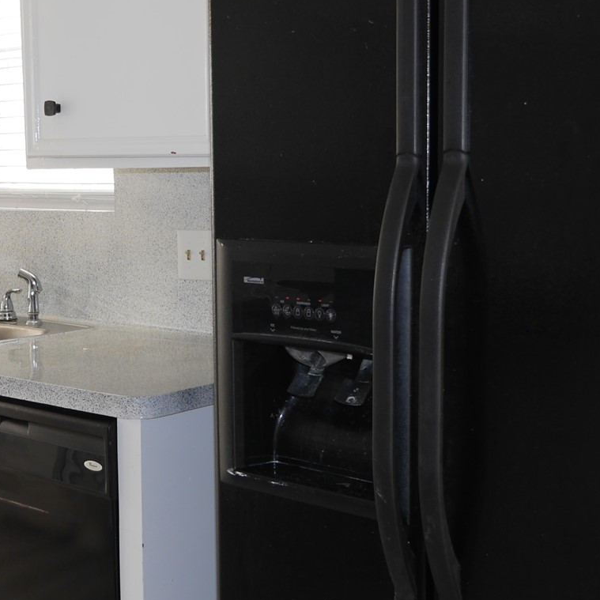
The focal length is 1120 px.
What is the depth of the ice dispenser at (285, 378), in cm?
170.8
